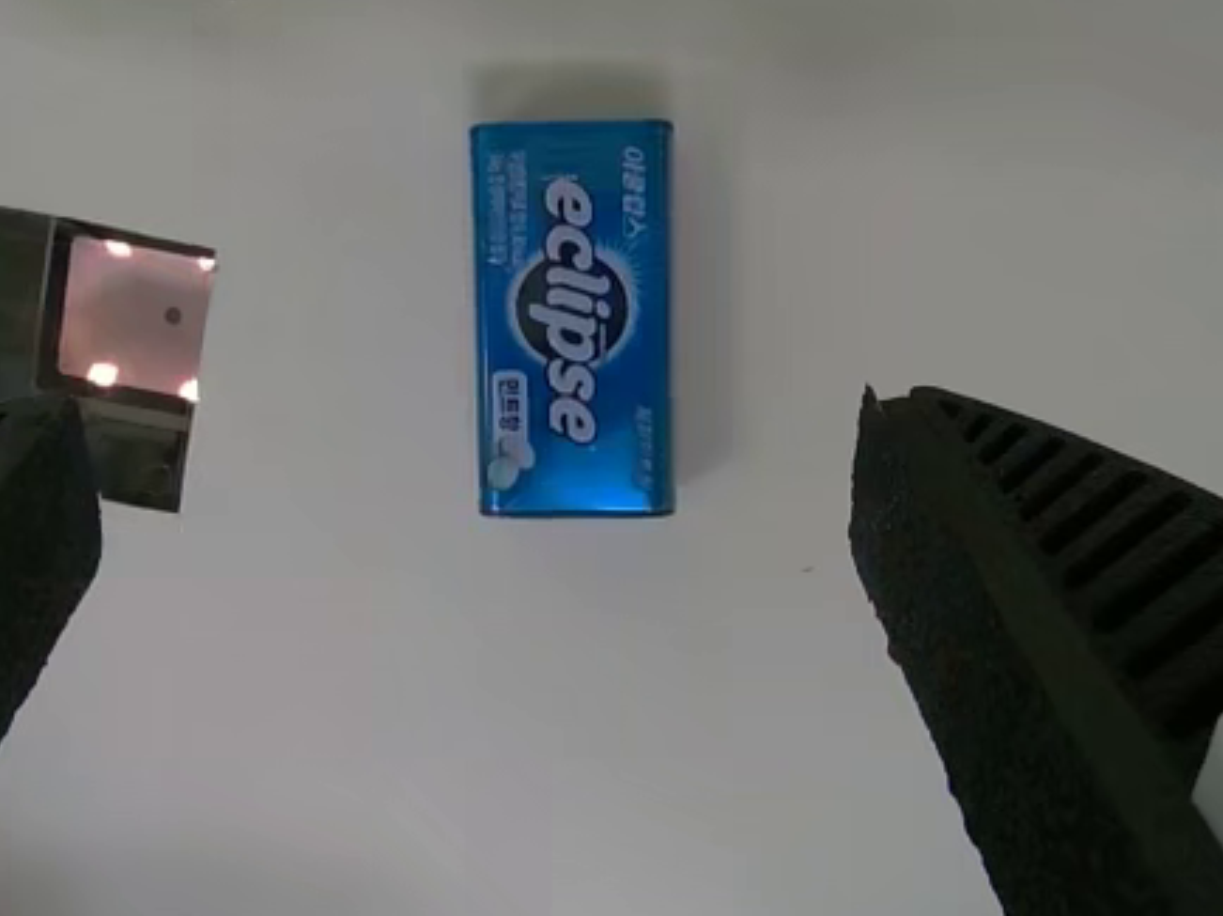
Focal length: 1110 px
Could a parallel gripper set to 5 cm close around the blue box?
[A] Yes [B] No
[A]

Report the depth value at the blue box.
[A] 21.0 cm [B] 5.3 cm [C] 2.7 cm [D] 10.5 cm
[A]

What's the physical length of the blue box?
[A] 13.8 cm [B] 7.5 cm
[B]

